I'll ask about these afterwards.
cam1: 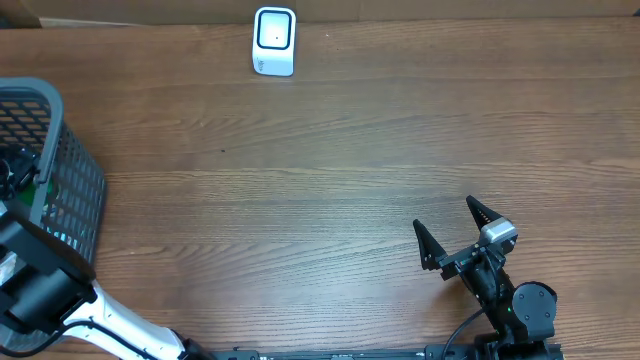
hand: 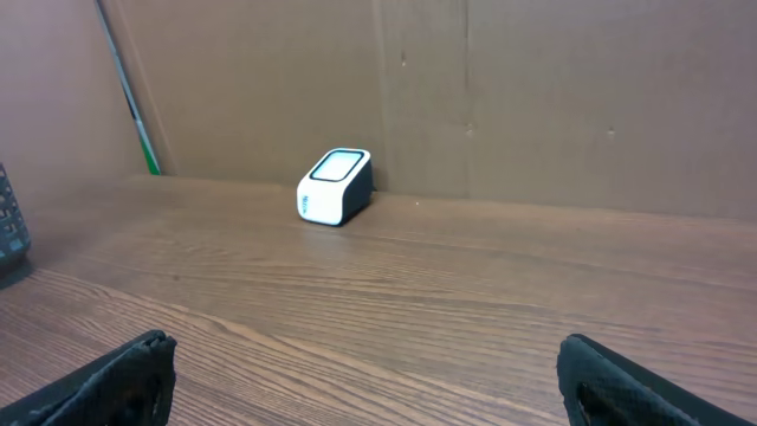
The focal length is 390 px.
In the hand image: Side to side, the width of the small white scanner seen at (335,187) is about 5.0 inches.
